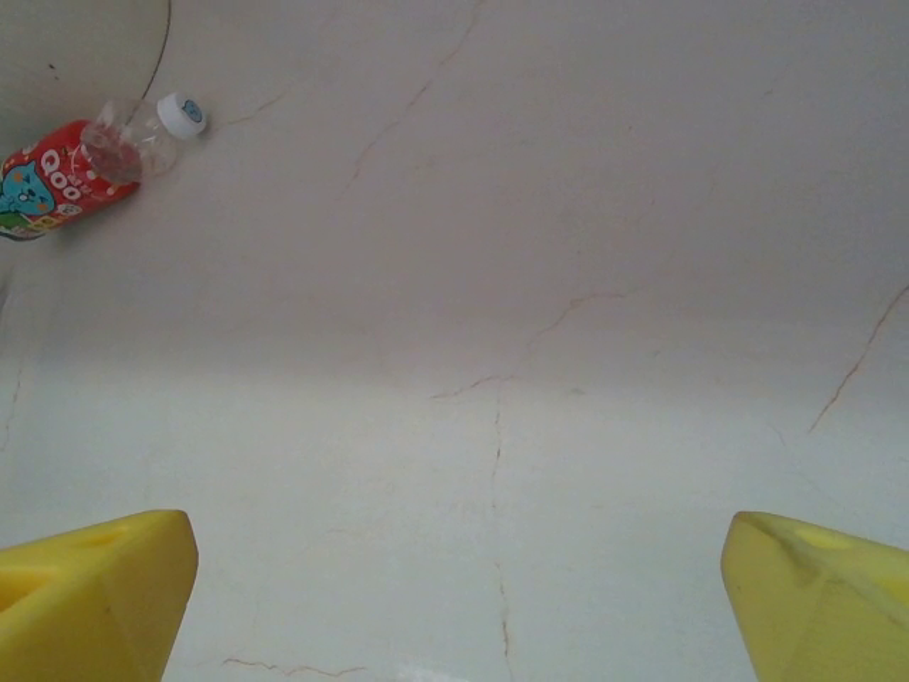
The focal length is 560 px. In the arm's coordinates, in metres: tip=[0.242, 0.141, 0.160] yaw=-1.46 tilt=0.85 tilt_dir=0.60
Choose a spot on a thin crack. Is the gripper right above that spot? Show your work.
Thin crack: at (904, 290)
Going straight down, the gripper lands at: (634, 513)
Error right in the image ≈ 0.098 m
Error up in the image ≈ 0.077 m
Image right, in the arm's axes = (cos(yaw), sin(yaw)) = (cos(-1.46), sin(-1.46)) = (0.111, -0.994)
Image up, in the arm's axes = (-sin(yaw), cos(yaw)) = (0.994, 0.111)
Move = error right × image right + error up × image up = 0.098 × (0.111, -0.994) + 0.077 × (0.994, 0.111) = (0.087, -0.089) m
Target = tip + move = (0.242, 0.141) + (0.087, -0.089) = (0.329, 0.052) m
Distance to move = √(0.087² + (-0.089)²) = 0.124 m
Lined up (within 0.02 m)? 0.124 ≥ 0.02, so no
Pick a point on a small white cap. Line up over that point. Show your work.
Small white cap: at (181, 114)
Going straight down, the gripper lands at: (634, 513)
Error right in the image ≈ -0.288 m
Error up in the image ≈ 0.266 m
Image right, in the arm's axes = (cos(yaw), sin(yaw)) = (cos(-1.46), sin(-1.46)) = (0.111, -0.994)
Image up, in the arm's axes = (-sin(yaw), cos(yaw)) = (0.994, 0.111)
Move = error right × image right + error up × image up = -0.288 × (0.111, -0.994) + 0.266 × (0.994, 0.111) = (0.232, 0.316) m
Target = tip + move = (0.242, 0.141) + (0.232, 0.316) = (0.474, 0.457) m
Distance to move = √(0.232² + 0.316²) = 0.392 m
Lined up already (within 0.02 m)? 0.392 ≥ 0.02, so no
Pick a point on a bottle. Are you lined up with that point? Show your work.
Bottle: at (90, 164)
Going straight down, the gripper lands at: (634, 513)
Error right in the image ≈ -0.365 m
Error up in the image ≈ 0.239 m
Image right, in the arm's axes = (cos(yaw), sin(yaw)) = (cos(-1.46), sin(-1.46)) = (0.111, -0.994)
Image up, in the arm's axes = (-sin(yaw), cos(yaw)) = (0.994, 0.111)
Move = error right × image right + error up × image up = -0.365 × (0.111, -0.994) + 0.239 × (0.994, 0.111) = (0.197, 0.389) m
Target = tip + move = (0.242, 0.141) + (0.197, 0.389) = (0.439, 0.530) m
Distance to move = √(0.197² + 0.389²) = 0.436 m
Lined up (within 0.02 m)? 0.436 ≥ 0.02, so no
